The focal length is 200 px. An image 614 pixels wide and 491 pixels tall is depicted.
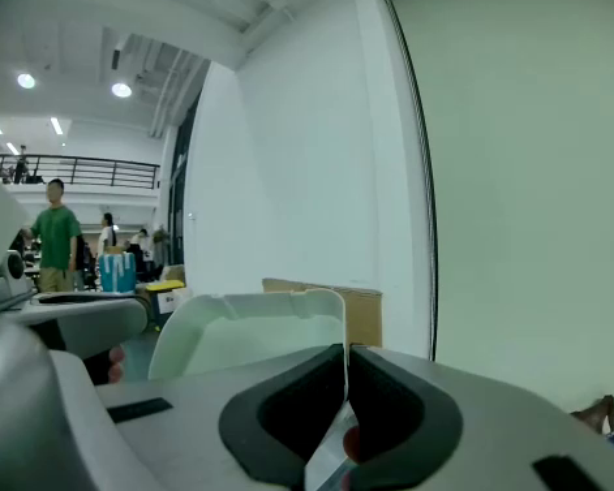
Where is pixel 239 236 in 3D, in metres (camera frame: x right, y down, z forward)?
(-0.408, -0.053, 1.186)

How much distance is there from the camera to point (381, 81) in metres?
0.500

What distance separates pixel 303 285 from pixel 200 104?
10.168 feet

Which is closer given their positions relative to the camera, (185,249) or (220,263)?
(220,263)

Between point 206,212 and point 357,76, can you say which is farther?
point 206,212

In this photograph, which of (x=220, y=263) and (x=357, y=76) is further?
(x=220, y=263)

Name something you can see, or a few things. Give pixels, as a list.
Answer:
- white soap dish [252,331]

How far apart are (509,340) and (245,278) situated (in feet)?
4.066

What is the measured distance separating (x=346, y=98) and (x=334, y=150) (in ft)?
0.723

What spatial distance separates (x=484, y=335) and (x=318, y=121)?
1.021 m

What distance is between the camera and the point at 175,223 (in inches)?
172.45

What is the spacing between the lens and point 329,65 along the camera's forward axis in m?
0.694

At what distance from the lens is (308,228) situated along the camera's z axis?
76.2 centimetres

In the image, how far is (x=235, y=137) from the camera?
129.8cm

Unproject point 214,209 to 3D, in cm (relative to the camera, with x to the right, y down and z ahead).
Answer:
(-73.4, -28.0, 151.6)

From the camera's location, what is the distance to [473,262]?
49.4 centimetres

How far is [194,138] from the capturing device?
7.390 ft

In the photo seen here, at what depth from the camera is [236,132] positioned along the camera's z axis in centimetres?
129.6
